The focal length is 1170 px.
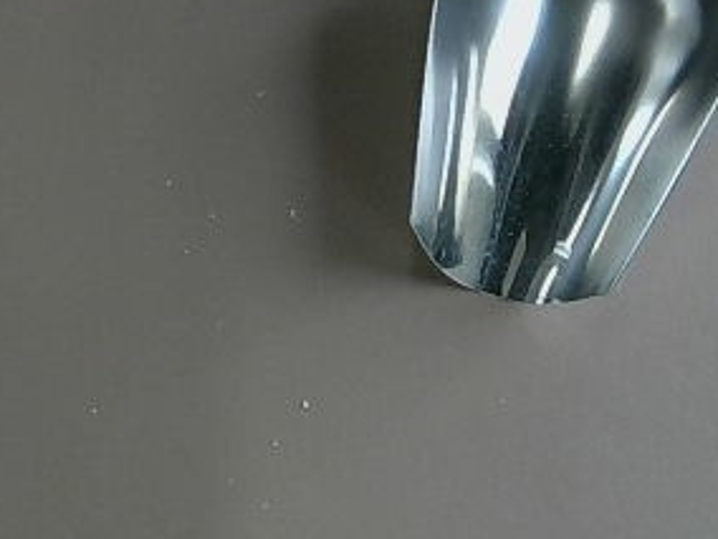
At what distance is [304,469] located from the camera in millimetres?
392

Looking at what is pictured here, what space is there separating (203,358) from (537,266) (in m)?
0.114

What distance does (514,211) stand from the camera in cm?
37.9

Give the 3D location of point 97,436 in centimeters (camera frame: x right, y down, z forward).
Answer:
(-8.7, 5.5, 39.2)

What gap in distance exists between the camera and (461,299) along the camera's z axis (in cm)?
39.4

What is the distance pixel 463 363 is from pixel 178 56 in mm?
142

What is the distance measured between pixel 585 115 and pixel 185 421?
165 millimetres

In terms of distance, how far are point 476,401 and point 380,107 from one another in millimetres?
103

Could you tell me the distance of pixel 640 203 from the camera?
370 mm

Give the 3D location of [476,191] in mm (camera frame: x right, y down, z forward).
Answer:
(38, -25, 378)

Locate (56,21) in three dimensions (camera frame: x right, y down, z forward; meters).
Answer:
(-0.105, -0.086, 0.397)

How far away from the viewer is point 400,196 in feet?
1.297

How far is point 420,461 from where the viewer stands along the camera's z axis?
392 mm

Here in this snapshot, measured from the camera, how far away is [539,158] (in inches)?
14.83

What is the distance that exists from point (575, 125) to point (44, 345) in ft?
0.624

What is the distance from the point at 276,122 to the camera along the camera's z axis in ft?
1.300

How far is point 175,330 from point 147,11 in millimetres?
110

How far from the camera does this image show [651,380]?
0.393m
